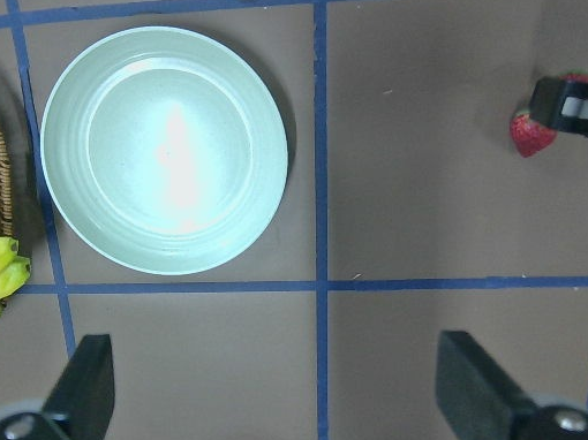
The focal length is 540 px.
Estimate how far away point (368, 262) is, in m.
0.46
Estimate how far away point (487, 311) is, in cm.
46.3
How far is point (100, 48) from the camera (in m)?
0.40
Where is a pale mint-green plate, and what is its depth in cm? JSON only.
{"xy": [165, 148], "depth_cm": 43.9}
